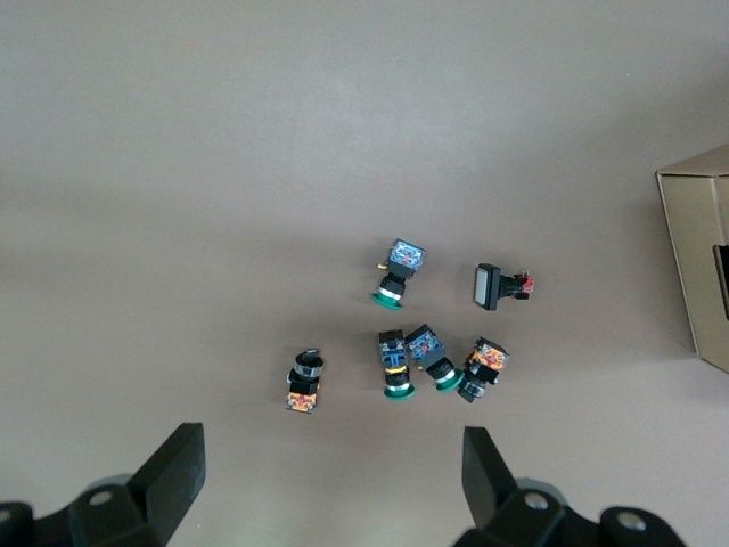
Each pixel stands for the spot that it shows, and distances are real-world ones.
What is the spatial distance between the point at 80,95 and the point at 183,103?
116 millimetres

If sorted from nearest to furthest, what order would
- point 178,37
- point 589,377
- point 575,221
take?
point 178,37, point 575,221, point 589,377

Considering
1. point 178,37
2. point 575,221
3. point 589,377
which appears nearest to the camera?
point 178,37

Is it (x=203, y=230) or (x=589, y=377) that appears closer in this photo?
(x=203, y=230)

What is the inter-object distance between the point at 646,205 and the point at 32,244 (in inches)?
28.93

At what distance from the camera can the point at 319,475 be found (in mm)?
599

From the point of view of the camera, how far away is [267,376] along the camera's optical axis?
56.6 centimetres

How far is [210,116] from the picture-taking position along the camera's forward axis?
1.623 feet

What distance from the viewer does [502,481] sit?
115 millimetres

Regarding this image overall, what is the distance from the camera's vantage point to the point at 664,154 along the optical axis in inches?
19.87

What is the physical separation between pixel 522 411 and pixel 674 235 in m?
0.284

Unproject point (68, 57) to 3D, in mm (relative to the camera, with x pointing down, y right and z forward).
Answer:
(-240, -328, 480)

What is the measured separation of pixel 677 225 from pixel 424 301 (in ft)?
0.997

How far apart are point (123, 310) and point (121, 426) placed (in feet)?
0.537

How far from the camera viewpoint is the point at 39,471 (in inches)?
23.46

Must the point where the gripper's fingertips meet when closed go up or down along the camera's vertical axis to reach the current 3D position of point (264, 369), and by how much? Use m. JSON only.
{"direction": "down", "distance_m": 0.061}

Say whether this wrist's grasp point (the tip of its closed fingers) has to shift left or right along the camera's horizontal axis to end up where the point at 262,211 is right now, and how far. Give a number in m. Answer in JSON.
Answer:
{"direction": "left", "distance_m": 0.112}

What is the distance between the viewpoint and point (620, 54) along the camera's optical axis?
481mm

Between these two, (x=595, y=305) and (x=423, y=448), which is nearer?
(x=595, y=305)

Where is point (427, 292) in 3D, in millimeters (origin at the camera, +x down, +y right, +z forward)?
(21, 74, 540)

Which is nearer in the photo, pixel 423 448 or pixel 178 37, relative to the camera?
pixel 178 37

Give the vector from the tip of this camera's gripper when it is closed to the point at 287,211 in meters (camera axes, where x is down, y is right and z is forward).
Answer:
(-0.135, -0.083, 0.355)

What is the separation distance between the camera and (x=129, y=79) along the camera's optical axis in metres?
0.486

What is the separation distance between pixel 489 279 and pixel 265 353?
290 millimetres

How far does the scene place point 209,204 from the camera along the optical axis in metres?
0.517

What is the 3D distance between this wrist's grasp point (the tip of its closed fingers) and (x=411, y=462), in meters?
0.477

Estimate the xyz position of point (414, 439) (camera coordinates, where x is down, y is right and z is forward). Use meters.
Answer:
(0.219, 0.062, 0.586)
